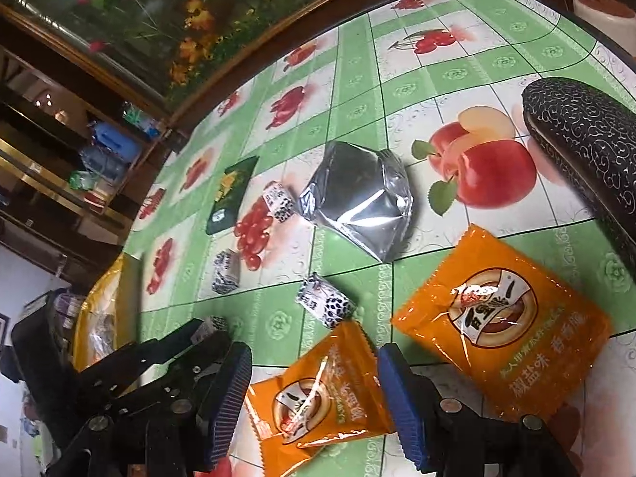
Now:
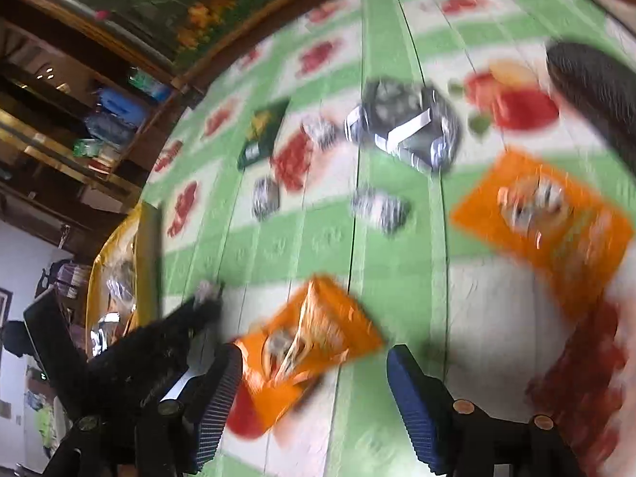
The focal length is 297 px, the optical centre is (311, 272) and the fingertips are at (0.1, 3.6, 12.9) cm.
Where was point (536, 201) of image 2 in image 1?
[494, 300]
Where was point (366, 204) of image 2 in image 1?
[311, 297]
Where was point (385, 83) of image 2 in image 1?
[339, 150]
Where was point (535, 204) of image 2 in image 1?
[492, 304]
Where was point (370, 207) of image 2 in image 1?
[315, 300]
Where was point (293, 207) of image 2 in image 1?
[251, 283]
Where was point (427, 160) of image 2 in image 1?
[378, 243]
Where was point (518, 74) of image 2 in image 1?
[492, 127]
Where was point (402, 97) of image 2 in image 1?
[356, 165]
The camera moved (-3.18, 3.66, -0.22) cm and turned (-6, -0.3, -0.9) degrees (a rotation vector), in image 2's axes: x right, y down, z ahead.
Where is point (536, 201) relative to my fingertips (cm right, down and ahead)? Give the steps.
Same point in image 1: (494, 300)
Lens distortion: too large to triangulate
Depth by eye ≈ 11.1 cm
Right of the camera ≈ 11.0 cm
Down from the camera ≈ -3.5 cm
From the fingertips = (right, down, depth) − fingertips = (11.0, -3.5, 11.1) − (0.1, 3.6, 12.9) = (10.9, -7.1, -1.8) cm
Between the fingers? no
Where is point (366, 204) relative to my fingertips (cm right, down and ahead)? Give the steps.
Same point in image 1: (311, 297)
Lens distortion: small
Without the rotation = (311, 297) rotated by (6, 0.3, 0.9) degrees = (312, 266)
Parallax in y = 266 − 204 = 62 px
Pixels from centre = 266 − 272 = -6 px
Depth = (focal length × move down − pixels from centre × move ahead) ÷ parallax = (297 × 3.66 − (-6) × (-0.22)) ÷ 62 = (1087.02 − 1.32) ÷ 62 = 1085.7 ÷ 62 = 17.5 cm
Right of the camera ≈ 3.4 cm
Down from the camera ≈ -4.2 cm
From the fingertips = (right, down, depth) − fingertips = (3.4, -4.2, 17.5) − (0.1, 3.6, 12.9) = (3.3, -7.8, 4.6) cm
Between the fingers? no
